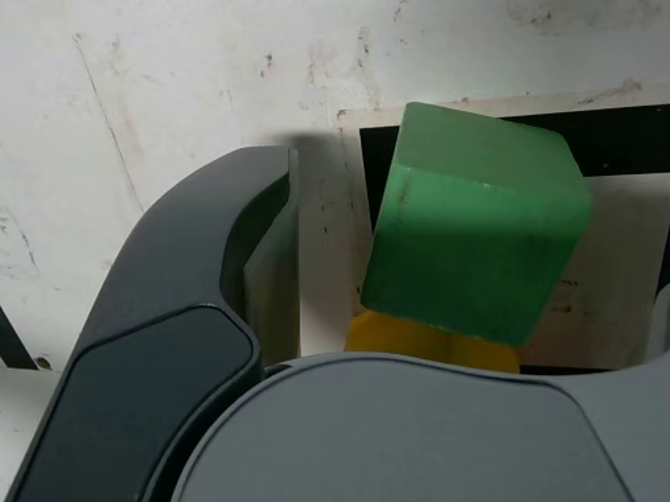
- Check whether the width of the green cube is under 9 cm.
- Yep
